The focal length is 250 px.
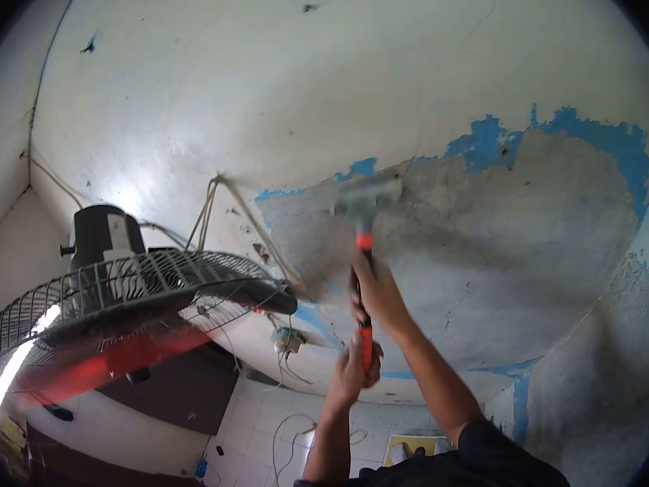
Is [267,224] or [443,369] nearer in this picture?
[443,369]

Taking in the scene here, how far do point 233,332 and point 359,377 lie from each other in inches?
36.39

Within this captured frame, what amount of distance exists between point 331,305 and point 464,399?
0.38m

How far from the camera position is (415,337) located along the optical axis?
307 millimetres

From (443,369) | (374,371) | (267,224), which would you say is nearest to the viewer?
(443,369)

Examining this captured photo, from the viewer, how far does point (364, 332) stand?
0.35 m

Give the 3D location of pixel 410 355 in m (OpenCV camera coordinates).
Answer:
(0.123, 0.158, 0.315)

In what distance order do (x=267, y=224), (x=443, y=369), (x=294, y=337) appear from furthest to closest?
(x=294, y=337) > (x=267, y=224) > (x=443, y=369)

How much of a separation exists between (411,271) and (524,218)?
0.23 metres

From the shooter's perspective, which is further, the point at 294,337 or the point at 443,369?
the point at 294,337

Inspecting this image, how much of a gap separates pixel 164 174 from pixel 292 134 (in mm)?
285

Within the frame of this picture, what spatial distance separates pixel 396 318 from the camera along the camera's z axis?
30.9 centimetres

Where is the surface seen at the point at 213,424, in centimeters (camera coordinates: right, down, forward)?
(-112.8, 182.5, 185.5)

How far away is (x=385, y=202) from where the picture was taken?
321 millimetres

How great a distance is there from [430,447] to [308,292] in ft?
4.37

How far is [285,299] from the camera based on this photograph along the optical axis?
568 millimetres

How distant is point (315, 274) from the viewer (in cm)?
51.5

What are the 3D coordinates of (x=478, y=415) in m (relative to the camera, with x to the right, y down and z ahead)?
(0.249, 0.274, 0.272)

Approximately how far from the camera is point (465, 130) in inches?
9.46

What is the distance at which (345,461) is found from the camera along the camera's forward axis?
33.5 centimetres

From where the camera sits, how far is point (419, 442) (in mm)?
1072

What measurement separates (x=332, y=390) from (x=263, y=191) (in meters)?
0.33
